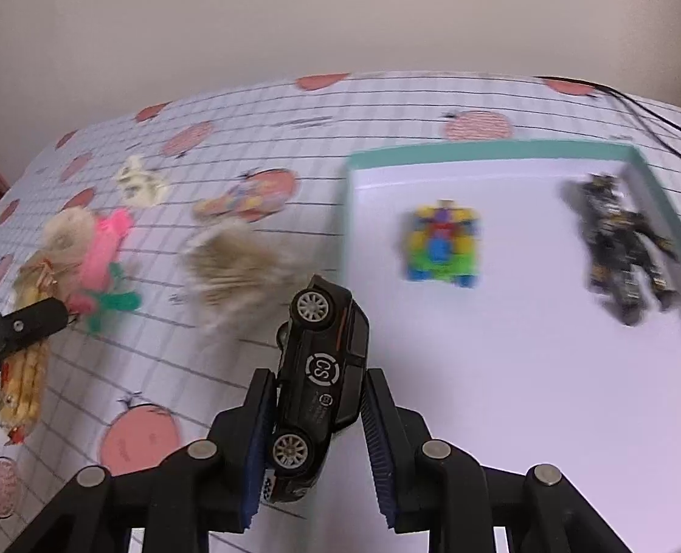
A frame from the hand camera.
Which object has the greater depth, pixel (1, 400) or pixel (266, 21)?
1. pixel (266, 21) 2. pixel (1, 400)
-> 1
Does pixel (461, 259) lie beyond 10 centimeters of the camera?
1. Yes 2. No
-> 1
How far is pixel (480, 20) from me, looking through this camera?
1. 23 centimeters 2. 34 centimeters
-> 2
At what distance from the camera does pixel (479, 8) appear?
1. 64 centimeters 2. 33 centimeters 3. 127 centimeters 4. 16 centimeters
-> 2
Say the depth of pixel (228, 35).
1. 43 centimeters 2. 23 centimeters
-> 1
